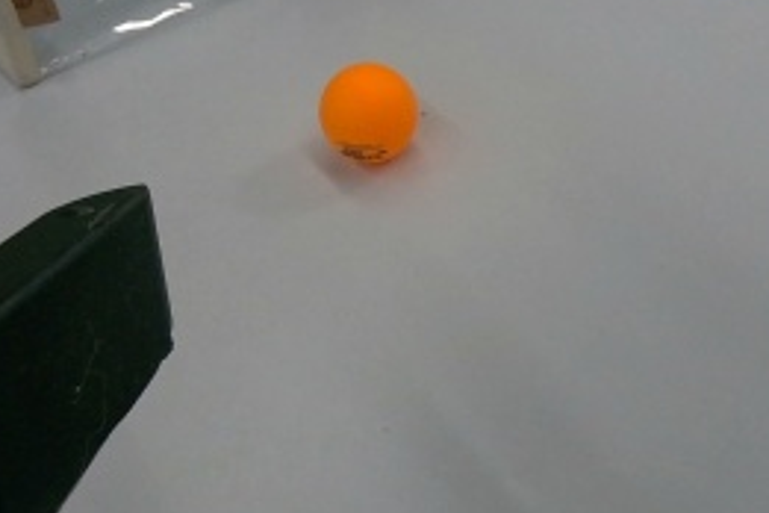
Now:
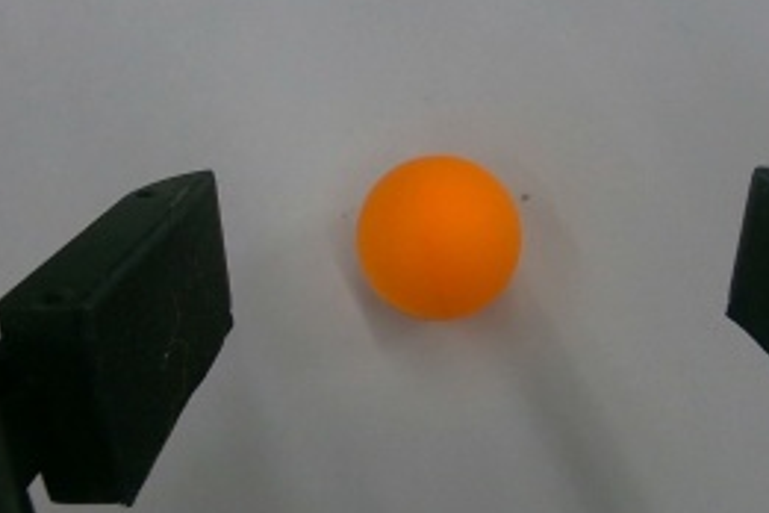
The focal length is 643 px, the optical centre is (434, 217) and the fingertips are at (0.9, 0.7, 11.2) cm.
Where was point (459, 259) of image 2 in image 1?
[379, 105]
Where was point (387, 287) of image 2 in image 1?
[339, 136]
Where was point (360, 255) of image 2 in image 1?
[322, 125]
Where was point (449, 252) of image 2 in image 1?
[372, 101]
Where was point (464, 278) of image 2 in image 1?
[383, 117]
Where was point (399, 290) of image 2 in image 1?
[346, 134]
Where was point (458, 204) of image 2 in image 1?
[374, 79]
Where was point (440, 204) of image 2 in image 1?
[364, 80]
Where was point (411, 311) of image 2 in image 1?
[356, 144]
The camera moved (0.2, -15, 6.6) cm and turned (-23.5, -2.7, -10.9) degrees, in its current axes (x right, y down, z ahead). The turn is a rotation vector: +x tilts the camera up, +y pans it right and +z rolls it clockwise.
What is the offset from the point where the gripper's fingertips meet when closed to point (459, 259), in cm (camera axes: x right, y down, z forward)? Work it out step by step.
Same point in image 1: (379, 105)
Lens distortion: small
Without the rotation = (379, 105) rotated by (23.5, 2.7, 10.9) degrees = (457, -212)
Disparity in y = -212 - 259 = -471 px
Pixels from centre = -212 - 217 = -429 px
Depth = (focal length · move down - pixels from centre · move ahead) / disparity = (643 · (-15) - (-429) · 6.6) / (-471) = (-9645 - (-2831.4)) / (-471) = -6813.6 / (-471) = 14.5 cm
Right of the camera = (x - centre x) · depth / focal length = (459 - 434) · 14.5 / 643 = 0.6 cm
Down from the camera = (y - centre y) · depth / focal length = (259 - 217) · 14.5 / 643 = 0.9 cm
Offset = (right, down, depth) - fingertips = (0.6, 0.9, 14.5) - (0.9, 0.7, 11.2) = (-0.3, 0.2, 3.3) cm
Would the fingertips close on that exact spot? no
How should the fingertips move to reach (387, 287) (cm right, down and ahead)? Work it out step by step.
Same point in image 1: (339, 136)
Lens distortion: small
Without the rotation = (339, 136) rotated by (23.5, 2.7, 10.9) degrees = (405, -179)
Disparity in y = -179 - 287 = -466 px
Pixels from centre = -179 - 217 = -396 px
Depth = (focal length · move down - pixels from centre · move ahead) / disparity = (643 · (-15) - (-396) · 6.6) / (-466) = (-9645 - (-2613.6)) / (-466) = -7031.4 / (-466) = 15.1 cm
Right of the camera = (x - centre x) · depth / focal length = (387 - 434) · 15.1 / 643 = -1.1 cm
Down from the camera = (y - centre y) · depth / focal length = (287 - 217) · 15.1 / 643 = 1.6 cm
Offset = (right, down, depth) - fingertips = (-1.1, 1.6, 15.1) - (0.9, 0.7, 11.2) = (-2.0, 0.9, 3.9) cm
Would the fingertips close on that exact spot? no
